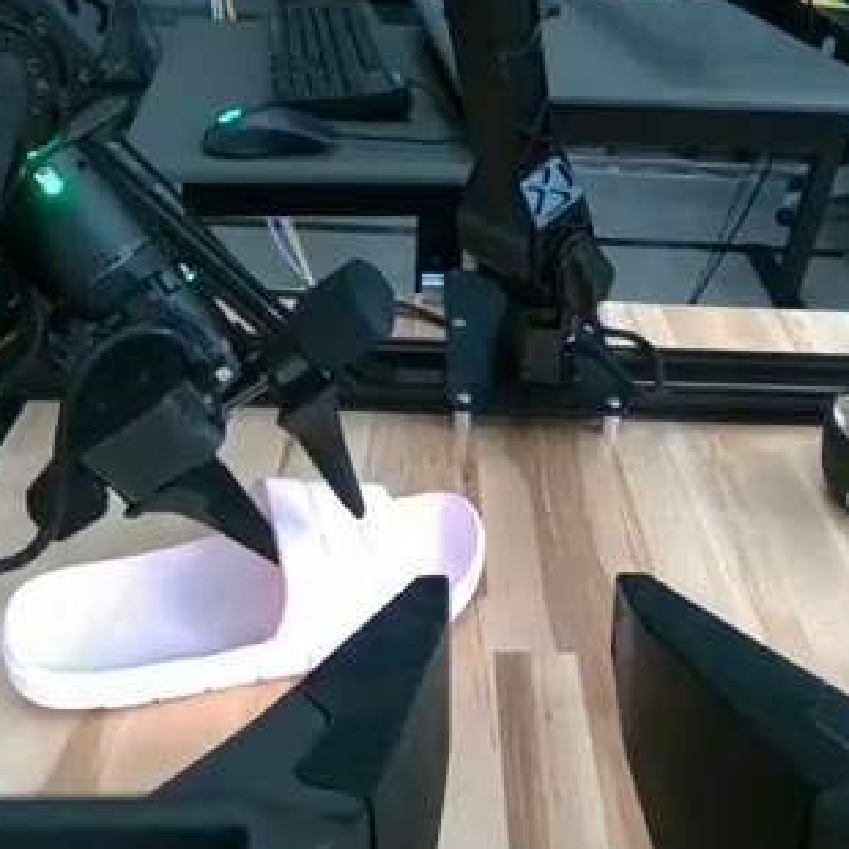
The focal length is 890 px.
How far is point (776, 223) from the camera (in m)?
3.173
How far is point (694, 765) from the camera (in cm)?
8.0
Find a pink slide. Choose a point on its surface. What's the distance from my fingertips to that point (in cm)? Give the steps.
Where the fingertips would meet: at (548, 609), depth: about 10.9 cm
Pink slide: at (184, 620), depth: about 45.7 cm
Ahead = object depth - fingertip depth = 45.7 - 10.9 = 34.8 cm
Right of the fingertips: about -15.3 cm
Down from the fingertips: about 6.5 cm
Straight-line distance = sqrt(ahead^2 + right^2 + down^2) = sqrt(34.8^2 + (-15.3)^2 + 6.5^2) = 38.6 cm
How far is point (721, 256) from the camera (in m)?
2.991
